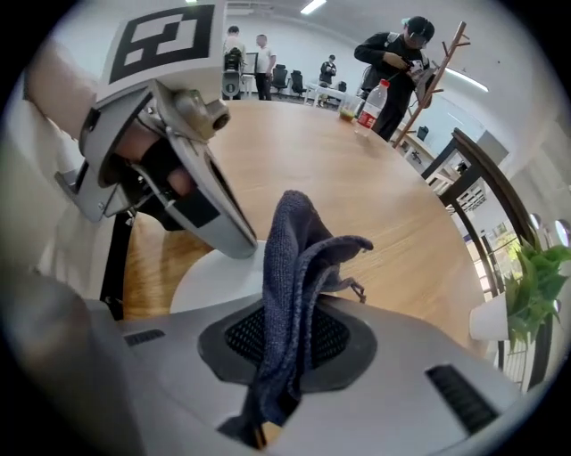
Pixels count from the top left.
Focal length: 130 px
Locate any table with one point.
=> [357, 183]
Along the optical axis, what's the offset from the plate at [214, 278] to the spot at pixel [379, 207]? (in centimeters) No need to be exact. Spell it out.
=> ten centimetres
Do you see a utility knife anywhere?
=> nope
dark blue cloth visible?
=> yep
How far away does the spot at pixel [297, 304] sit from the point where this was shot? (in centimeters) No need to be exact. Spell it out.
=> seven centimetres
